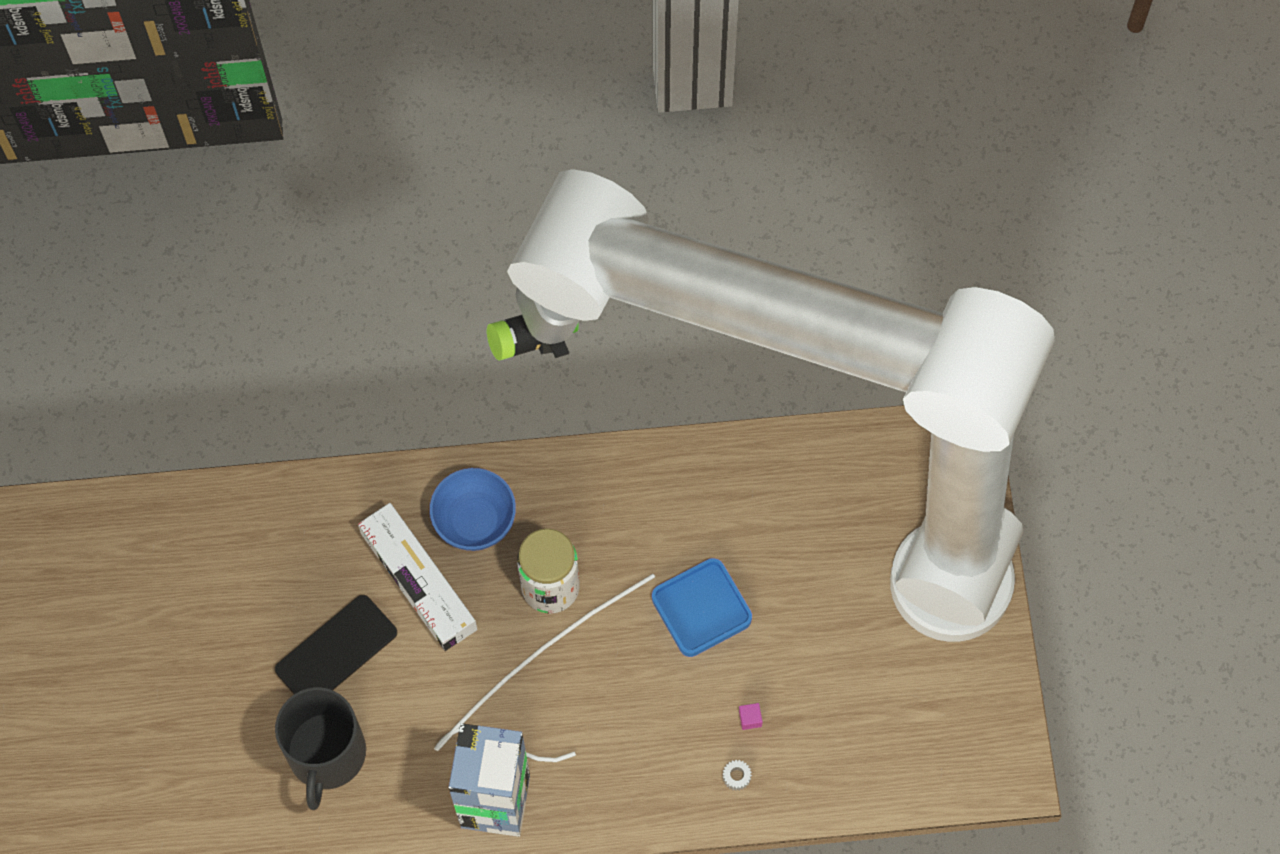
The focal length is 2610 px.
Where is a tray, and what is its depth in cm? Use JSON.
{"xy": [701, 607], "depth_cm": 308.8}
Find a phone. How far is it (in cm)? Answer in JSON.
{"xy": [337, 647], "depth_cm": 306.7}
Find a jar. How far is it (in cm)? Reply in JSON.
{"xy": [548, 571], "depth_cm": 298.0}
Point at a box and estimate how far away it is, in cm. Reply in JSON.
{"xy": [490, 779], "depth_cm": 281.5}
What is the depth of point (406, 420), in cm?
415.1
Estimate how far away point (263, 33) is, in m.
4.408
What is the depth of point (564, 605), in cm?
307.1
